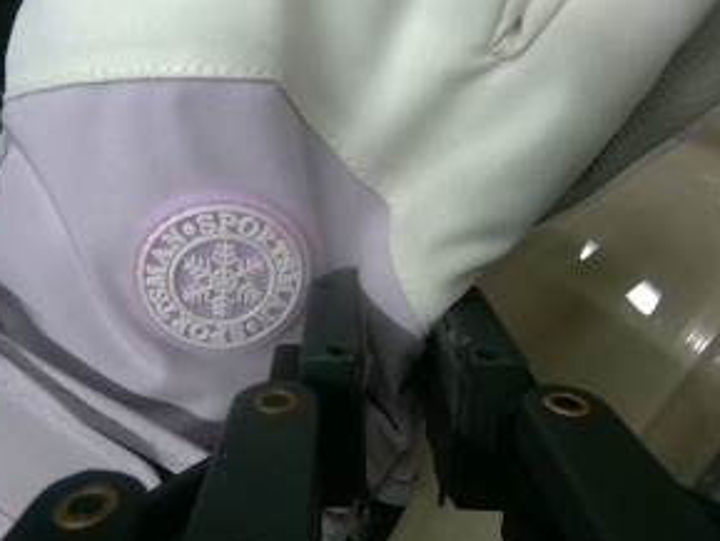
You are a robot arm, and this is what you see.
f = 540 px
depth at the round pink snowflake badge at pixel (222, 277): 9.2 centimetres.
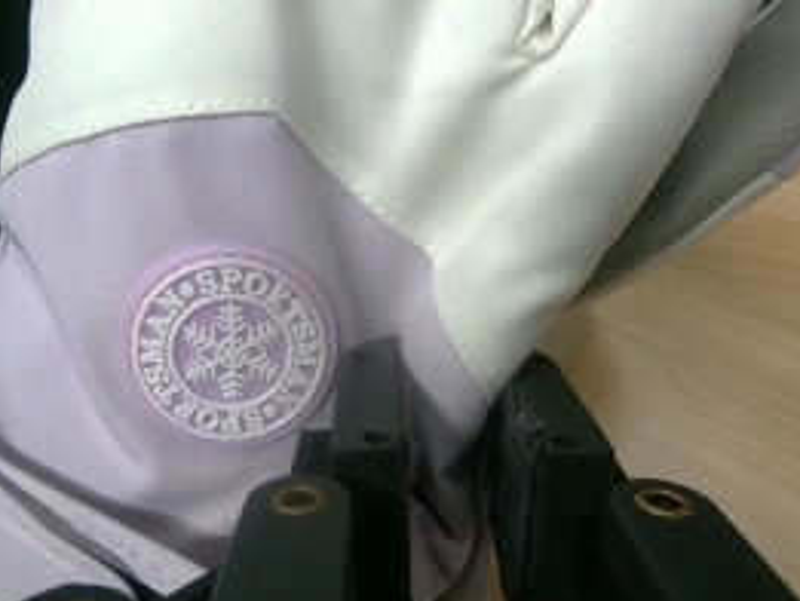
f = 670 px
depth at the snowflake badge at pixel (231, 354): 9.2 centimetres.
